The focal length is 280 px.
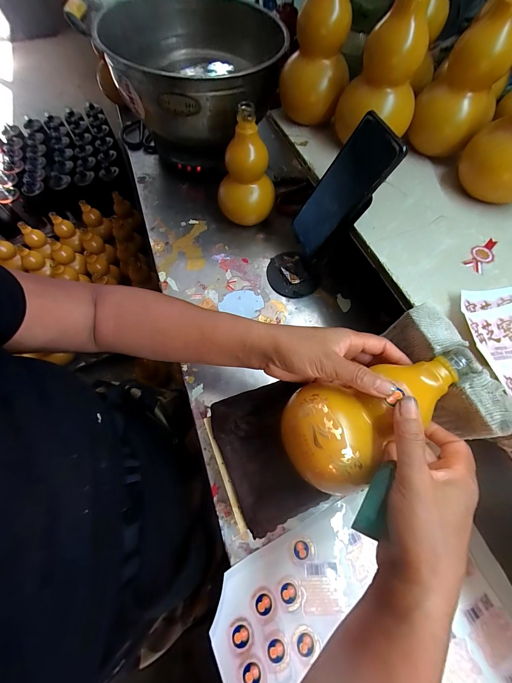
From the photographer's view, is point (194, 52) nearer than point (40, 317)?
No

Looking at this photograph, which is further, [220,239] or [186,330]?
[220,239]

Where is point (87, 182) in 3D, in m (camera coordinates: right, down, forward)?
(-0.624, -0.594, 0.993)

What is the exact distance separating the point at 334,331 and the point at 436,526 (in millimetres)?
161

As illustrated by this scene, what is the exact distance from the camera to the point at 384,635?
178 mm

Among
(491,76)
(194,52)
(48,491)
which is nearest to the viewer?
(48,491)

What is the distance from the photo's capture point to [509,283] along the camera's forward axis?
31.1 centimetres

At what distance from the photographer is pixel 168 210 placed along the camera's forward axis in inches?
20.10

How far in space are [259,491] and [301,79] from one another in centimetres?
54.7

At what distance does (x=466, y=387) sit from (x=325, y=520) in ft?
0.701

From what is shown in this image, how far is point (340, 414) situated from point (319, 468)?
0.050 metres

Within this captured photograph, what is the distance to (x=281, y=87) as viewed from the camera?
410mm

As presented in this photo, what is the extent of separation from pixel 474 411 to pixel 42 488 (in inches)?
13.22

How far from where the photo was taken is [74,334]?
280 mm

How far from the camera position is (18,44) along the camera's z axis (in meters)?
1.638

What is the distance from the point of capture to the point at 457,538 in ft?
0.622

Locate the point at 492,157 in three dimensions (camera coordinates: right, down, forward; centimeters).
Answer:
(28.8, -22.6, 32.4)

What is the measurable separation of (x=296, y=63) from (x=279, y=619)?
688 mm

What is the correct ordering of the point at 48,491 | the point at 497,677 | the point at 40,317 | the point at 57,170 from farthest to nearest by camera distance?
the point at 57,170, the point at 497,677, the point at 40,317, the point at 48,491

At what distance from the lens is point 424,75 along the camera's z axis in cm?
35.6

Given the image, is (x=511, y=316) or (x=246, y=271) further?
(x=246, y=271)

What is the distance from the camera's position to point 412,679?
0.162 meters

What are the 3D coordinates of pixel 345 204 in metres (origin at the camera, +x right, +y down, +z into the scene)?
(0.111, -0.172, 0.333)
